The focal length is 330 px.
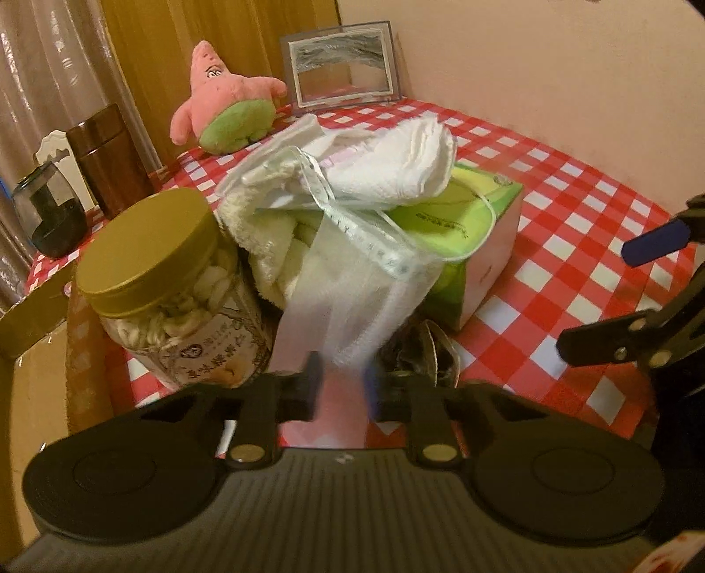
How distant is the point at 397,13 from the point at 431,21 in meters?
0.091

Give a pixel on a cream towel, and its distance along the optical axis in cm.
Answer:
(272,247), 18.0 cm

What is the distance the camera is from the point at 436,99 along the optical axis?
55.9 cm

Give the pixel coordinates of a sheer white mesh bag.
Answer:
(361,282)

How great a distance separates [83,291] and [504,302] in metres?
0.288

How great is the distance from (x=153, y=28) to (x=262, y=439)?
0.740 metres

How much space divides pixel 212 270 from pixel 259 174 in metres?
0.062

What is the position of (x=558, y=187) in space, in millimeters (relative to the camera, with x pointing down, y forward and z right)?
(-113, 331, 264)

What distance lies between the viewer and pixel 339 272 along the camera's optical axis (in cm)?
16.4

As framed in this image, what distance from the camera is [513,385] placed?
19.4 centimetres

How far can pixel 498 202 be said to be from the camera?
19.4 centimetres

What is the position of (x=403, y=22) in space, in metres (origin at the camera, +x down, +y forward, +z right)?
(-0.506, 0.494, 0.115)

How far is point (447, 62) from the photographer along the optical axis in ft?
1.571

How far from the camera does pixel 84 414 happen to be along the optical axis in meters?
0.175

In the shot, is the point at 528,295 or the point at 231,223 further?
the point at 528,295

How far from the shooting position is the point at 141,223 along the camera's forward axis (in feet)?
0.544

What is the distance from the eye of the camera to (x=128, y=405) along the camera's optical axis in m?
0.232

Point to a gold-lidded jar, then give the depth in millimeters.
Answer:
[167,282], 143 millimeters

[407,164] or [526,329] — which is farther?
[526,329]

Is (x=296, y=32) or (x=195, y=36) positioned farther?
(x=296, y=32)
